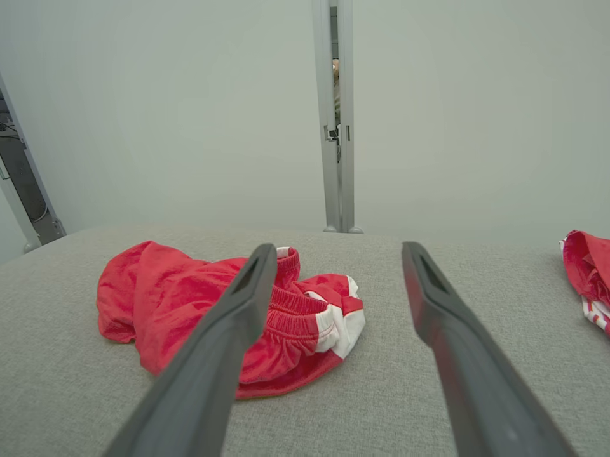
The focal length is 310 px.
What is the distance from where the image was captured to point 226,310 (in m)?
0.084

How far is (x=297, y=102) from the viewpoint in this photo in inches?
29.53

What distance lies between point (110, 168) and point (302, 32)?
718 millimetres

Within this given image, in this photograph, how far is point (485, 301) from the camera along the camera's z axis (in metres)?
0.320

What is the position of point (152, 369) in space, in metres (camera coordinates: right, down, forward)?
(-0.120, 0.111, 0.254)

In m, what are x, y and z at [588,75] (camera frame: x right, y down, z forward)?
(0.550, -0.299, 0.551)

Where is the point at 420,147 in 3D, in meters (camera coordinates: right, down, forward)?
(0.266, -0.187, 0.706)

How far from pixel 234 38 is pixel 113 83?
38.6 centimetres

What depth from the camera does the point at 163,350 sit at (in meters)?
0.252

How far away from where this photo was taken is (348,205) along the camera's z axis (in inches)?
32.32

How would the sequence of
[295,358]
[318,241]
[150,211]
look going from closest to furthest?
[295,358]
[318,241]
[150,211]

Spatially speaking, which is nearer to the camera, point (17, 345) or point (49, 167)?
point (17, 345)

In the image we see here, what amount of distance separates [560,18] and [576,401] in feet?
2.202

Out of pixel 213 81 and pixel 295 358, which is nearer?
pixel 295 358

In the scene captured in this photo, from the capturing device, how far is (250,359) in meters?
0.240

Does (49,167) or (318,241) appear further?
(49,167)

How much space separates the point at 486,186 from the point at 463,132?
13.6 cm

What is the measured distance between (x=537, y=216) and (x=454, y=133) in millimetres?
278

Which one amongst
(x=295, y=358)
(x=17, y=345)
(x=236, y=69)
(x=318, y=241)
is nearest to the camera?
(x=295, y=358)

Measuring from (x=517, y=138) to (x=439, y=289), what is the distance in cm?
72.4

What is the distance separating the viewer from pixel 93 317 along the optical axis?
362mm

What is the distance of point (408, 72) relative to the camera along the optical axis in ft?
2.132

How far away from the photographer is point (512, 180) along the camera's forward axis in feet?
2.207
